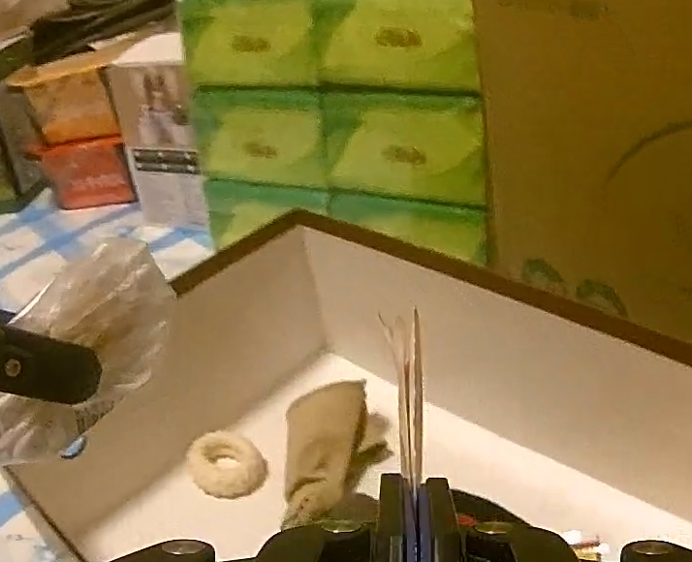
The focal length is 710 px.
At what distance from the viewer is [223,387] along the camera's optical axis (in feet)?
1.529

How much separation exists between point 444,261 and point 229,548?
0.670 feet

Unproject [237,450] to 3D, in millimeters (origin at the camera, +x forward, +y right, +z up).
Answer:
(442, -68, -104)

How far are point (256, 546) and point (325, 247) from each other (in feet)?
0.629

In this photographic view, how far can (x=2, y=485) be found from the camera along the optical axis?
17.93 inches

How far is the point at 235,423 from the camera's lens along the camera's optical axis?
47.8 cm

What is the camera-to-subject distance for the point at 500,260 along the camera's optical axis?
1.711 feet

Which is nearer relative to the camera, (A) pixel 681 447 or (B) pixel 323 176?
(A) pixel 681 447

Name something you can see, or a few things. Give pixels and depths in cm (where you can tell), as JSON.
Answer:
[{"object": "crinkled bag", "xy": [104, 329], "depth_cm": 21.4}, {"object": "cream fabric ring", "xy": [230, 465]}]

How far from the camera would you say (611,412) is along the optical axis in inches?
14.02

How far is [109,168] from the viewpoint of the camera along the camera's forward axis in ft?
2.629

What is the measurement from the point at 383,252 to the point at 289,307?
92 millimetres

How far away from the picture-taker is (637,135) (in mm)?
372

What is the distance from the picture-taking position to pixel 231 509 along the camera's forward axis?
417 millimetres

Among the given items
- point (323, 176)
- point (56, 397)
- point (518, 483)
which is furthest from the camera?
point (323, 176)

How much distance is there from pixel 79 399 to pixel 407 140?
1.206 ft

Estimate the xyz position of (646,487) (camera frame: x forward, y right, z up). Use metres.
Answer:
(0.362, 0.164, -0.113)
